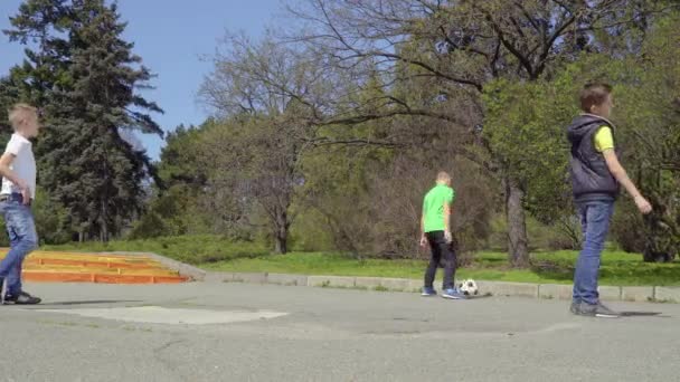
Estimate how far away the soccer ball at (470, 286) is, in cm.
1042.2
